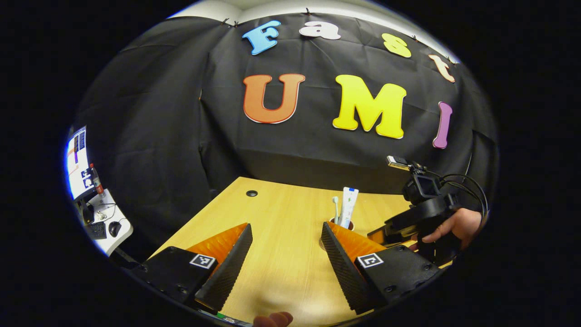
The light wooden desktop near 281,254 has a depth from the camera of 0.322 m.
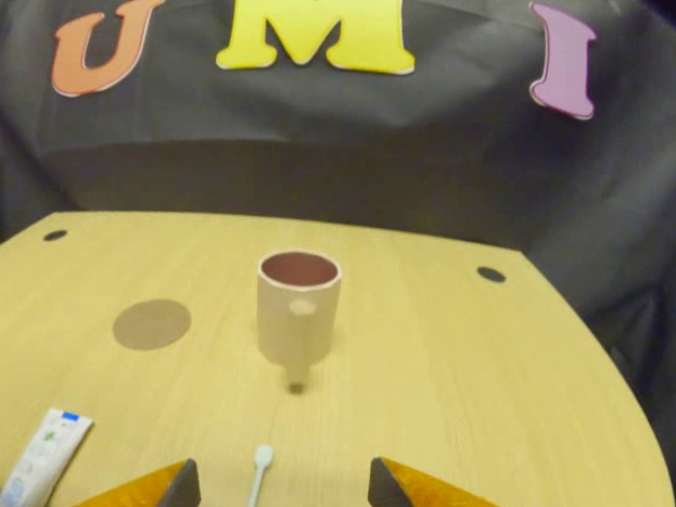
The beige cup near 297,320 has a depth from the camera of 0.257 m.
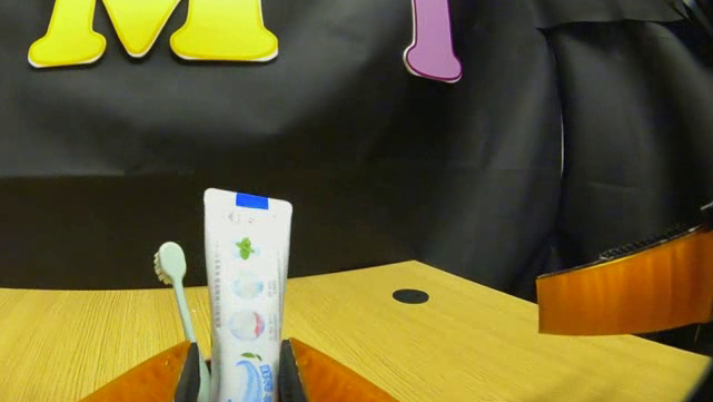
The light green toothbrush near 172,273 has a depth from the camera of 0.160 m.
